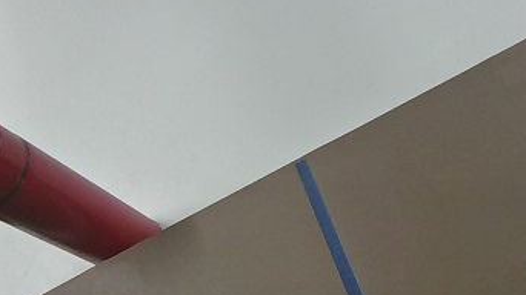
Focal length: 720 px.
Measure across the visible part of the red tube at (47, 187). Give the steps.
Actual size ≈ 6.0 cm
Opposite edges: (22, 230), (62, 164)
Size in the image = √((62 − 22)² + (230 − 164)²) = 77 px
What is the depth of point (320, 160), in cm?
57.5
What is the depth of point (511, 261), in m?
0.50
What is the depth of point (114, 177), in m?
0.75
